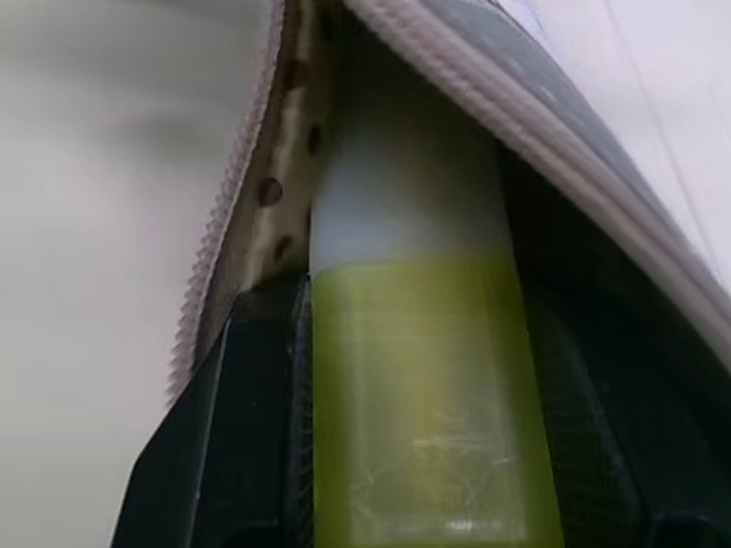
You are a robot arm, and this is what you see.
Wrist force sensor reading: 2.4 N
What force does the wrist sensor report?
The wrist sensor reports a force of 2.4 N.
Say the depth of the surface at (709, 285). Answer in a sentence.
In camera coordinates, the surface at (709, 285) has a depth of 6.8 centimetres.
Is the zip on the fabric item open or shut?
The zip is open.
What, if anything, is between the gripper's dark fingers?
A yellow-green and whitish cylindrical object is between the gripper's fingers.
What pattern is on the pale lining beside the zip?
Dark brown spots
